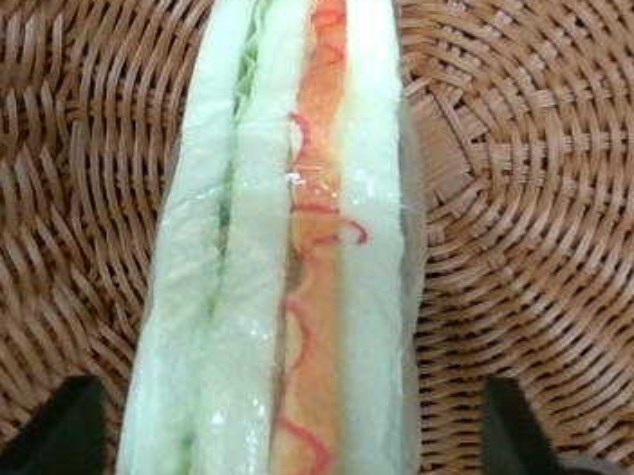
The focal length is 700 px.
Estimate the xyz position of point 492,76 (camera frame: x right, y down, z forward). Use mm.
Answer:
(52, -48, 203)

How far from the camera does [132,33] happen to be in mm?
207

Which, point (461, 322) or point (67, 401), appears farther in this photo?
point (461, 322)

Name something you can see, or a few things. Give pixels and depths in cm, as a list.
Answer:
- sandwich [289, 340]: 12.9 cm
- basket [633, 89]: 19.7 cm

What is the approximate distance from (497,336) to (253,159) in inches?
4.38

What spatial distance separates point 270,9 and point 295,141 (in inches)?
1.79

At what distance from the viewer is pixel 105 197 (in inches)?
8.73

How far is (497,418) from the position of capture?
135 mm

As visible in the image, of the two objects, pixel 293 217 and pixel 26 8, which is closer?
pixel 293 217

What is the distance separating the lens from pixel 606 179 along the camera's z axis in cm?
20.5

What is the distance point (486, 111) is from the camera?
206mm

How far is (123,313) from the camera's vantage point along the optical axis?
230mm

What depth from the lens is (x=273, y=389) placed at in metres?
0.12

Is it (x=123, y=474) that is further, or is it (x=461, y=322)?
(x=461, y=322)

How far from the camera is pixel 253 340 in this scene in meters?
0.13

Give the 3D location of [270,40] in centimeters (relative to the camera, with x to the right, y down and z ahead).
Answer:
(-1.1, -4.8, 16.7)

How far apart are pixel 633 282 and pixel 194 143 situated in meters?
0.14

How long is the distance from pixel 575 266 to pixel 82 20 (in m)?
0.17
